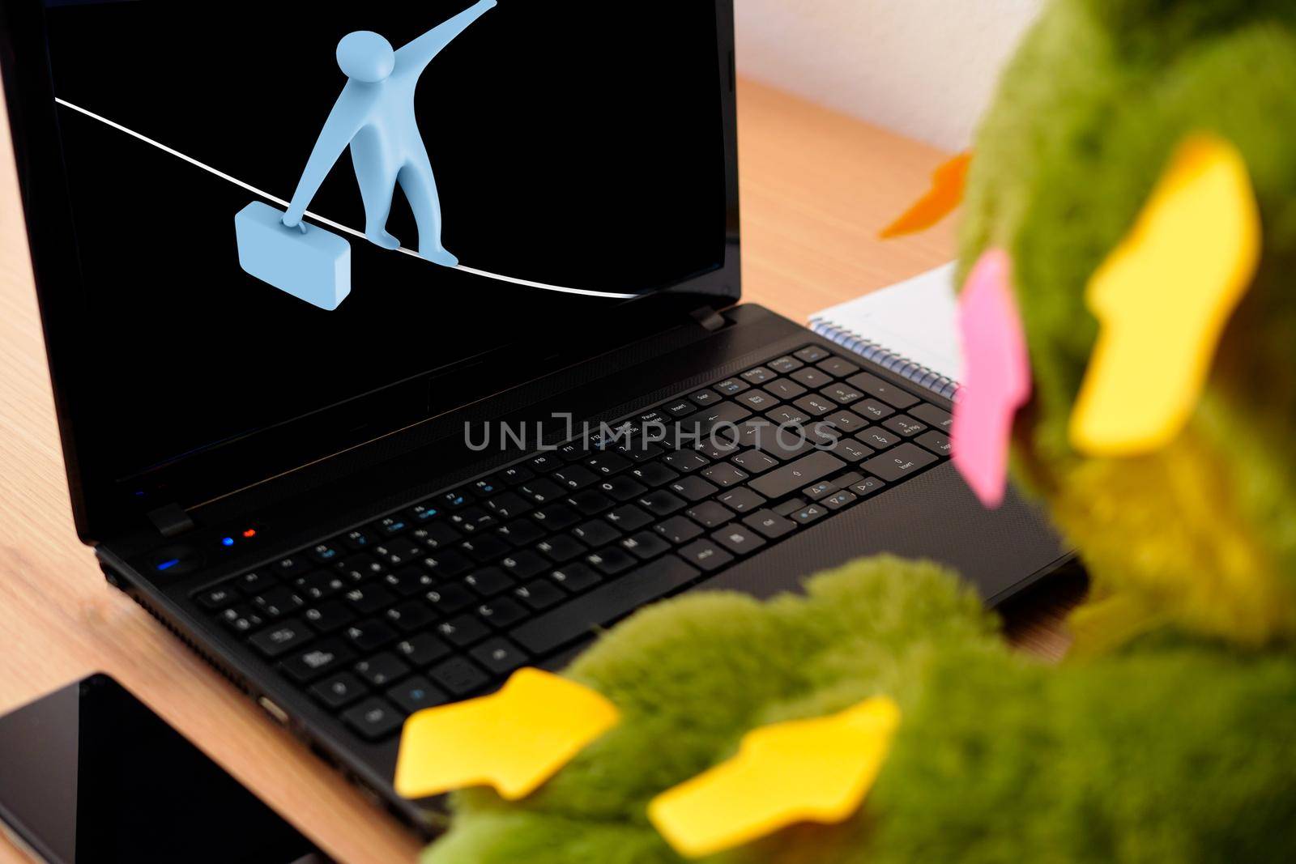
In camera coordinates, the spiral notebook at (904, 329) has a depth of 0.96 meters.
